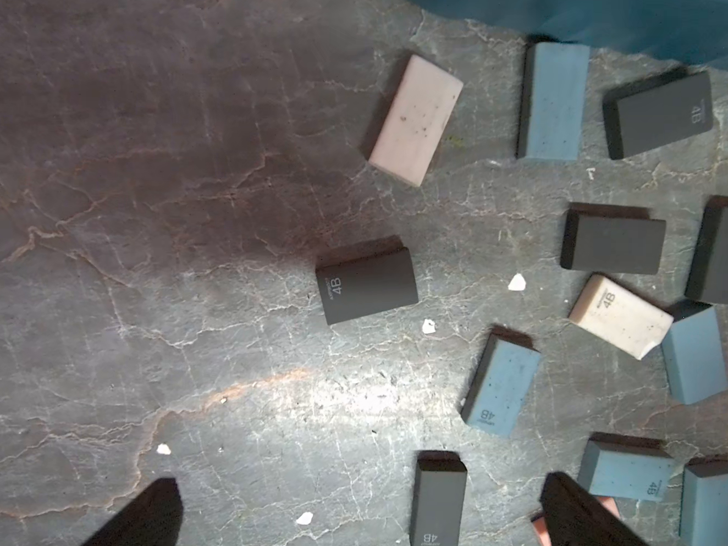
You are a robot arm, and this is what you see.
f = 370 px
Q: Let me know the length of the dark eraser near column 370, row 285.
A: I make the dark eraser near column 370, row 285 about 4.3 cm.
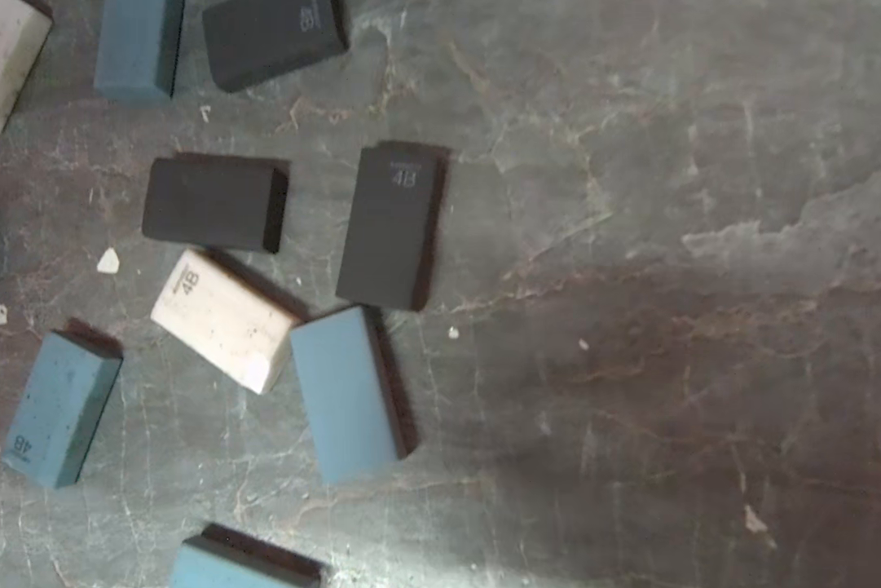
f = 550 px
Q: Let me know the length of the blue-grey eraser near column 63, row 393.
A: I make the blue-grey eraser near column 63, row 393 about 4.7 cm.
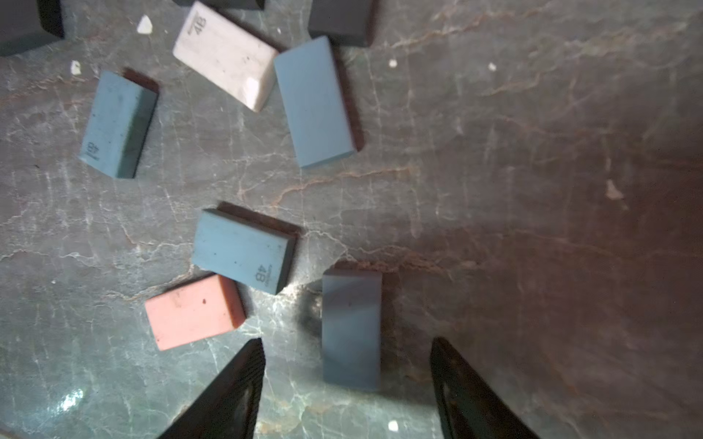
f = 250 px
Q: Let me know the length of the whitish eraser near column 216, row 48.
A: I make the whitish eraser near column 216, row 48 about 4.7 cm.
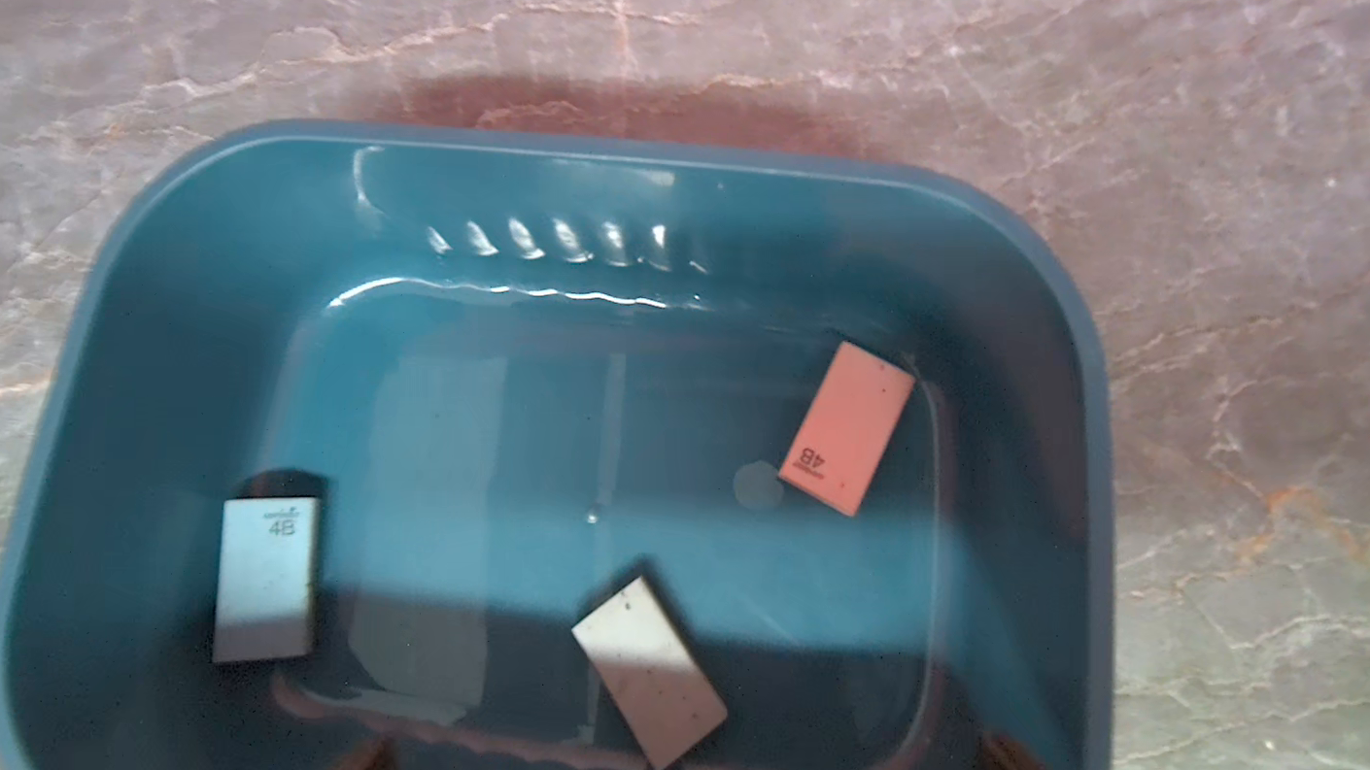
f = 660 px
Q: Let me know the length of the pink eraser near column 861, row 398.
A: I make the pink eraser near column 861, row 398 about 4.4 cm.
